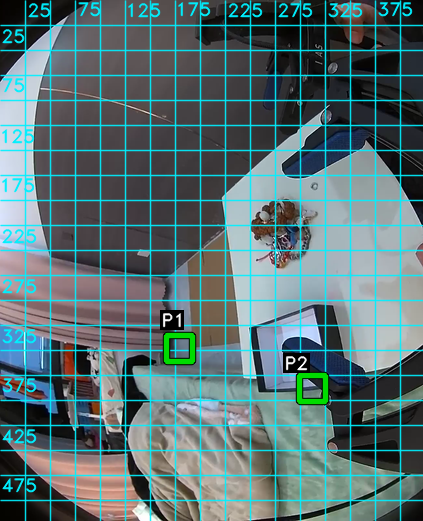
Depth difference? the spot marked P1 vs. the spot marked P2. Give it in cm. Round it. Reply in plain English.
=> Just about 131 cm.
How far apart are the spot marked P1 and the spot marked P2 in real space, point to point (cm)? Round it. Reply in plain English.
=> They're about 152 cm apart.
